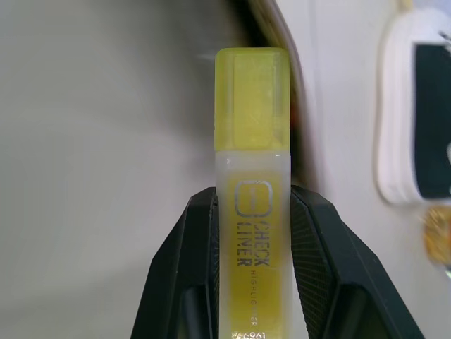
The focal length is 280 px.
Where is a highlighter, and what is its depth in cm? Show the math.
Pixel: (252, 75)
Endpoints: (216, 194), (289, 193)
Size in pixels = sqrt((289 - 216)^2 + (194 - 193)^2) = 73 px
True size: about 2.3 cm
Distance = focal length * true size / size in pixels = 280 * 2.3 / 73 = 8.8 cm
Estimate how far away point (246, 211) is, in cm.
8.8
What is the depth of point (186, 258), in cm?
6.3
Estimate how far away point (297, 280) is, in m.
0.08
